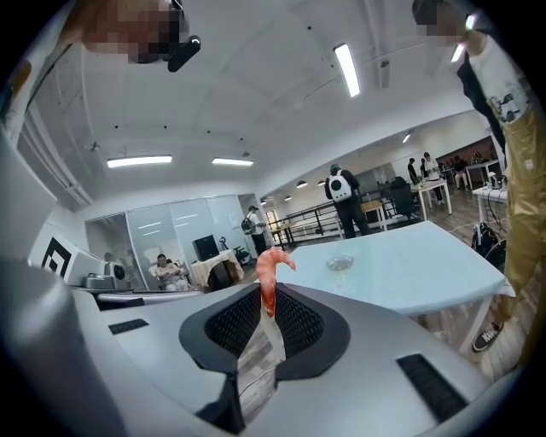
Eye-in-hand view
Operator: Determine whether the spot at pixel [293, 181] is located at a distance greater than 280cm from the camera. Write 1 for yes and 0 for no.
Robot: 1
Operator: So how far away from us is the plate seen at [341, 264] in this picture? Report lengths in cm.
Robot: 65
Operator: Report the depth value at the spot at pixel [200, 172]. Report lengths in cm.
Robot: 341
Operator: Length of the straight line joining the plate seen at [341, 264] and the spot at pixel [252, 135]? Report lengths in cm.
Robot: 385
